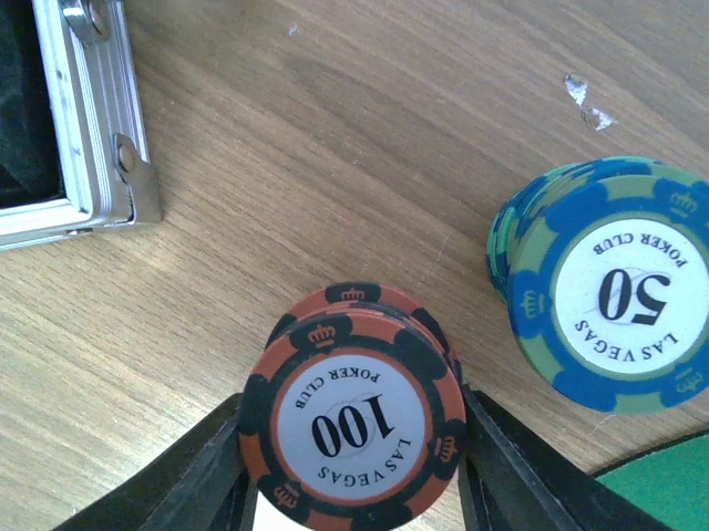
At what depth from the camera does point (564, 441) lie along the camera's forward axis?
0.116m

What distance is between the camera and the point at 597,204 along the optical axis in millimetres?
70

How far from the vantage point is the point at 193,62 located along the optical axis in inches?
4.39

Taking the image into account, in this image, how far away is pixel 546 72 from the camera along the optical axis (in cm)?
11.2

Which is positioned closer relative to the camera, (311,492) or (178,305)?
(311,492)

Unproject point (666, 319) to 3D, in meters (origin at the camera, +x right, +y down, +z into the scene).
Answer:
(0.051, 0.009, 0.070)

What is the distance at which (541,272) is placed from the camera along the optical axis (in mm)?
70

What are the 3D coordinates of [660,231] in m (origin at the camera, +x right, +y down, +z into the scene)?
(0.049, -0.006, 0.070)

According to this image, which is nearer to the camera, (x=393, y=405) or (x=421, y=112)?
(x=393, y=405)

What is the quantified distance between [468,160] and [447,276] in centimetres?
3.1

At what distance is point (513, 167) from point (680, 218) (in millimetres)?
48

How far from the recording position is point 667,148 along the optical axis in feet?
0.370

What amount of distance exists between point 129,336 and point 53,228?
40mm

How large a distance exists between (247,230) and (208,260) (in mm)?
13

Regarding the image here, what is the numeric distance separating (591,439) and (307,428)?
8.6 cm

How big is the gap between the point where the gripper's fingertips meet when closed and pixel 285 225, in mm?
51

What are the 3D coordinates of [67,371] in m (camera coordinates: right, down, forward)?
(-0.078, 0.028, 0.115)

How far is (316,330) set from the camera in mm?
71

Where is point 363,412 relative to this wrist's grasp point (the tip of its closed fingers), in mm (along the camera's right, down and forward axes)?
(1, -8, -23)

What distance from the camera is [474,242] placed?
0.114 metres

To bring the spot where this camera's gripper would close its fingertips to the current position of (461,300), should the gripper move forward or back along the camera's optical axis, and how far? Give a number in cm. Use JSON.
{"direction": "forward", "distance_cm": 1.9}

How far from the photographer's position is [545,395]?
116 millimetres

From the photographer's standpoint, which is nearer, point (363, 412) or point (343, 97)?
point (363, 412)

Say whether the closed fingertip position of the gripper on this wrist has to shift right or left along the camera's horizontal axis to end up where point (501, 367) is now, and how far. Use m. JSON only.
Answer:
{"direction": "right", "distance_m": 0.038}
